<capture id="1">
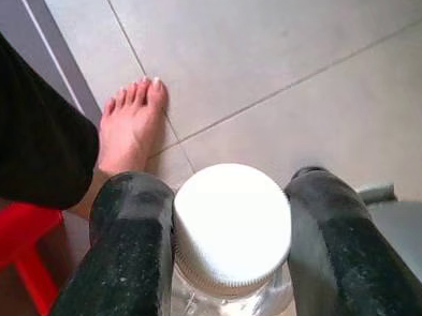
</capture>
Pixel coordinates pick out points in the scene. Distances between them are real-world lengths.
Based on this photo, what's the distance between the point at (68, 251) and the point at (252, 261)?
662 millimetres
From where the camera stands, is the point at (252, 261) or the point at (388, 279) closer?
the point at (388, 279)
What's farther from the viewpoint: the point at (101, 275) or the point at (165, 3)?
the point at (165, 3)
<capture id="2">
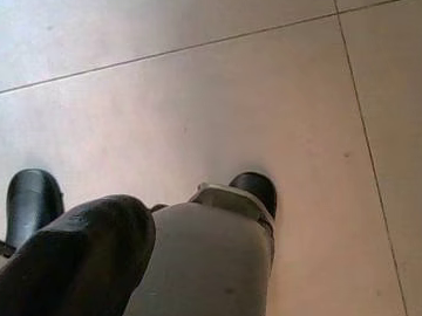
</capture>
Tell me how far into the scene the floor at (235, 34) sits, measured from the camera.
601 millimetres
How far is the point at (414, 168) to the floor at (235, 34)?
282 millimetres
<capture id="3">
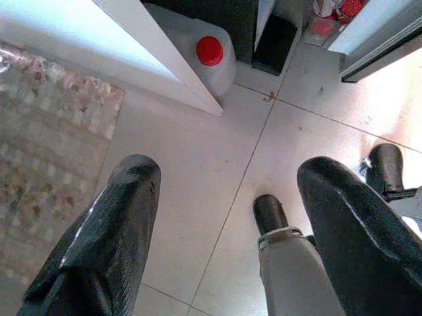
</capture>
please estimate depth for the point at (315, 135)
637 millimetres
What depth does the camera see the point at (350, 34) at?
493 millimetres
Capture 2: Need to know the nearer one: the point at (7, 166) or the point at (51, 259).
the point at (51, 259)
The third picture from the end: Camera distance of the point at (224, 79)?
642 millimetres
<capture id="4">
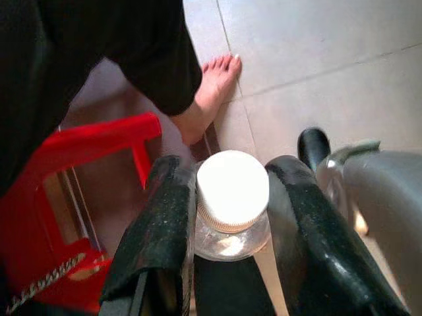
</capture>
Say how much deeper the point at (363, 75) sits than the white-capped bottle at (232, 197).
495 millimetres
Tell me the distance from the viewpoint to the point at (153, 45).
261 millimetres
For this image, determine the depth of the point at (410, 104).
573 millimetres
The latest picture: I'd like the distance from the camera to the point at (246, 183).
91 millimetres
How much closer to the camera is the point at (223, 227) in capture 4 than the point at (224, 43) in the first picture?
544 millimetres
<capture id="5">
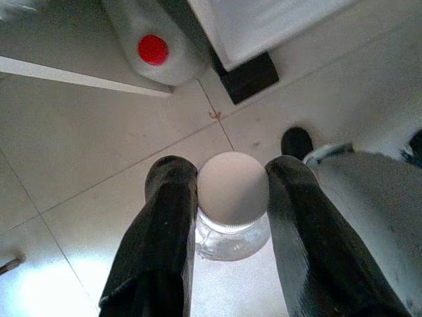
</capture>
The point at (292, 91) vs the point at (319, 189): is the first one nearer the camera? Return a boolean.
false
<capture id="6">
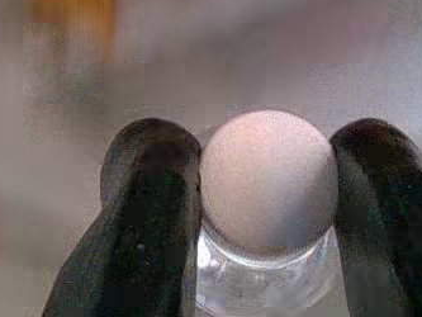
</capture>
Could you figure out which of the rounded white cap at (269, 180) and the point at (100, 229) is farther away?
the rounded white cap at (269, 180)
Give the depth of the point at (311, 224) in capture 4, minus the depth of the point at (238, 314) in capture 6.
-53 millimetres
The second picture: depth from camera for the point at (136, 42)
620 millimetres
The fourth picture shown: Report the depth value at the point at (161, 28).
249 millimetres
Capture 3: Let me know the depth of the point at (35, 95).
795 millimetres
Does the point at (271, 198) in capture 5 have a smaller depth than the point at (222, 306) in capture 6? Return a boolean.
true
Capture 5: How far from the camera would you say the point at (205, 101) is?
662 millimetres
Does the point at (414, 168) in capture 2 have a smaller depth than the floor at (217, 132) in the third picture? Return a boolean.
true
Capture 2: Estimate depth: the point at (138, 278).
103 millimetres
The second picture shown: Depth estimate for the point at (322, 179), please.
590 millimetres
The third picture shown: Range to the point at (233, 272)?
687 millimetres
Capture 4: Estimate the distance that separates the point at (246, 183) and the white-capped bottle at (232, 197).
7 millimetres
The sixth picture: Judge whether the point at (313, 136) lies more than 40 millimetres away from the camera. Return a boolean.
true
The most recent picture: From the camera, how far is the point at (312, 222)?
91 millimetres
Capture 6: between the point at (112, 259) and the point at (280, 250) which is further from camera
the point at (280, 250)
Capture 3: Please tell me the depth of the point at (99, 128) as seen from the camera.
773 millimetres
